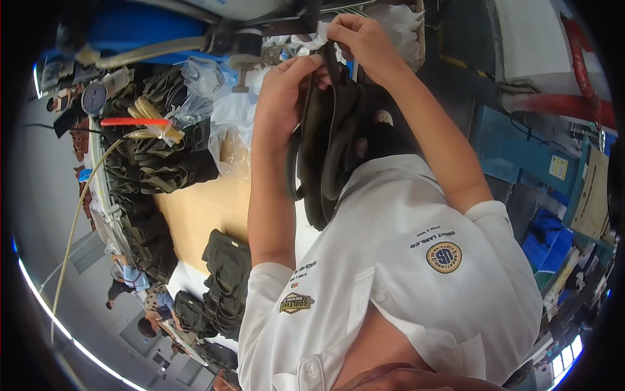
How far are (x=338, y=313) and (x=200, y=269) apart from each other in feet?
3.046

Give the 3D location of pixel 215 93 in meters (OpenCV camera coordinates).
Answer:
(-0.215, -0.201, 0.349)

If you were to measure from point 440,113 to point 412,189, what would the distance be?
0.148 meters

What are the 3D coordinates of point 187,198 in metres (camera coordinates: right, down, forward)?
(-0.519, 0.037, 0.677)

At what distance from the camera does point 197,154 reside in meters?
0.516

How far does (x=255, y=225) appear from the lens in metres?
0.315

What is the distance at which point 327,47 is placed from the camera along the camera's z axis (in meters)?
0.211

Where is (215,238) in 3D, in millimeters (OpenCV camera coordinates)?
(-377, 183, 657)

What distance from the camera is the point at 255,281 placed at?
283mm

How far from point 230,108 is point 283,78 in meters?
0.238

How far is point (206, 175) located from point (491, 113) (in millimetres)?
1536

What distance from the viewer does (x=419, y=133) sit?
0.868 ft

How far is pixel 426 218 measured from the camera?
253 mm

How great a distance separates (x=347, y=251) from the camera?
0.839 ft

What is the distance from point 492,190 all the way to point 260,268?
1473 mm

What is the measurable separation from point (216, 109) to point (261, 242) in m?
0.294

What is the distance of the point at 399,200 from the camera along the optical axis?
30.9 cm

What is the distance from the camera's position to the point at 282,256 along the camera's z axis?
0.331 m
